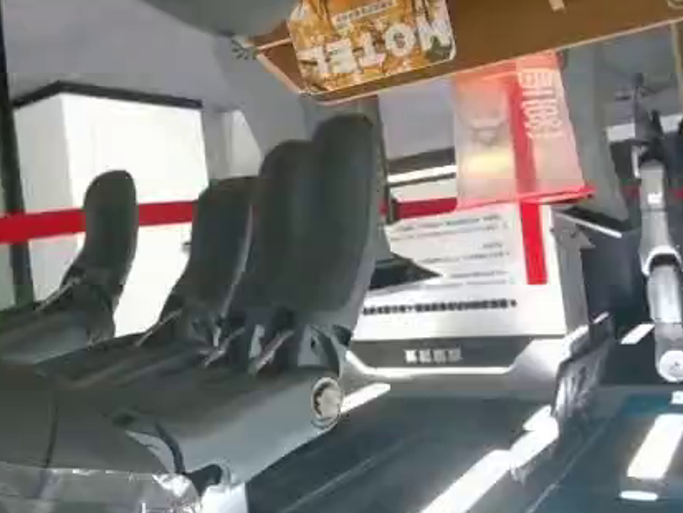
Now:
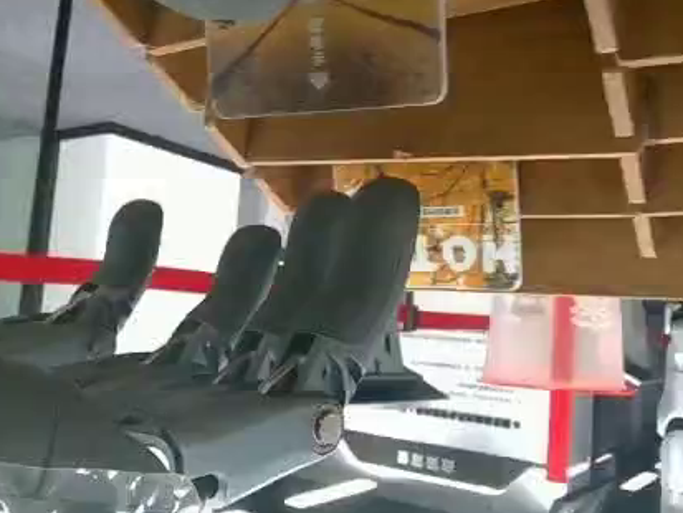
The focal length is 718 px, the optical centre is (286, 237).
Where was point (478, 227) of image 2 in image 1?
[411, 12]
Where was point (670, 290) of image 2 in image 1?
[584, 33]
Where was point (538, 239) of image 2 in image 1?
[466, 18]
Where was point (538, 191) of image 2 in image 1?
out of view
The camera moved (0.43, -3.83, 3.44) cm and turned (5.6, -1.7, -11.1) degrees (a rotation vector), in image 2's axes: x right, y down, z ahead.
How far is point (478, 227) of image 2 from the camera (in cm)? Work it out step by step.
In image 1: (411, 12)
Lens distortion: small
Corrected for the turn = (411, 12) rotated by (-5.6, 1.7, 11.1) degrees = (463, 115)
Shift in y = 115 - 227 = -112 px
Pixels from centre = 115 - 237 = -122 px
Depth = (focal length * move down - pixels from centre * move ahead) / shift = (718 * (-3.83) - (-122) * 3.44) / (-112) = (-2749.94 - (-419.68)) / (-112) = -2330.26 / (-112) = 20.8 cm
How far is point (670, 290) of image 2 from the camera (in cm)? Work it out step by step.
In image 1: (584, 33)
Lens distortion: small
Corrected for the turn = (584, 33) rotated by (-5.6, 1.7, 11.1) degrees = (630, 167)
Shift in y = 167 - 290 = -123 px
Pixels from centre = 167 - 237 = -70 px
Depth = (focal length * move down - pixels from centre * move ahead) / shift = (718 * (-3.83) - (-70) * 3.44) / (-123) = (-2749.94 - (-240.8)) / (-123) = -2509.14 / (-123) = 20.4 cm
